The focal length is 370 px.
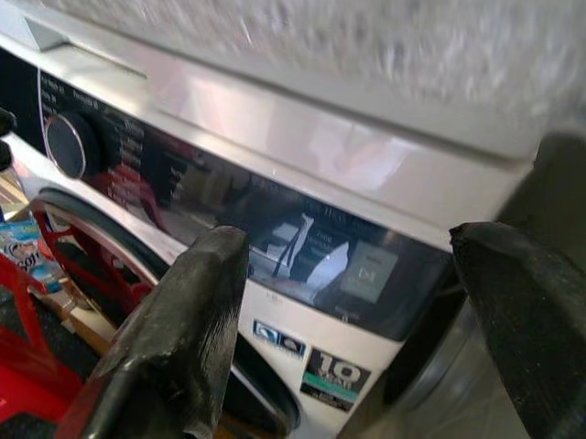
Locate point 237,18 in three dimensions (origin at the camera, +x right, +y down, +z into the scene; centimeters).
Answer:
(-2.2, -7.6, 14.2)

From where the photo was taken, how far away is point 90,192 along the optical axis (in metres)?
0.343

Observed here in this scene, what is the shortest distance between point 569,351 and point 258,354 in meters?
0.296

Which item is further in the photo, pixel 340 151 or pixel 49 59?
pixel 49 59

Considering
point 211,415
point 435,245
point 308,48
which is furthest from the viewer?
point 435,245

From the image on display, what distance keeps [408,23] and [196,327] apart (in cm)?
10.1

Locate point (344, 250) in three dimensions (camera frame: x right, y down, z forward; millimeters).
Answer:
(29, 20, 212)

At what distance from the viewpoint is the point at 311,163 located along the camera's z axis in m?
0.195

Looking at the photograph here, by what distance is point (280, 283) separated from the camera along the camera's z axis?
254 mm

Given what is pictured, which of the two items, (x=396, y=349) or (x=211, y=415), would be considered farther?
(x=396, y=349)

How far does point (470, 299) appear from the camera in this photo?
9.4 centimetres

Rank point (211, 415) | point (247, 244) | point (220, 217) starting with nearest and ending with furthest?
point (211, 415) < point (247, 244) < point (220, 217)

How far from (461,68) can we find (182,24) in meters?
0.125

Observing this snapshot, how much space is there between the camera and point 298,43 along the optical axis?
13.7 cm

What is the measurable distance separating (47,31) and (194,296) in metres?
0.318

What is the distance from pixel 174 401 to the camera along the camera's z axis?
0.201ft

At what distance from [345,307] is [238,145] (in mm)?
121

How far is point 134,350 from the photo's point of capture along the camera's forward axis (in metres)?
0.056

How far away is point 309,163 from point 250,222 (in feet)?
0.216

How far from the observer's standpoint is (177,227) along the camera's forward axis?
0.293m

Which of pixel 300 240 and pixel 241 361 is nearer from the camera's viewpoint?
pixel 300 240

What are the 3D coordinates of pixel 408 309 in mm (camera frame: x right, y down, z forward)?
(66, 54, 214)

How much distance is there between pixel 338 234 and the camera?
0.209 metres
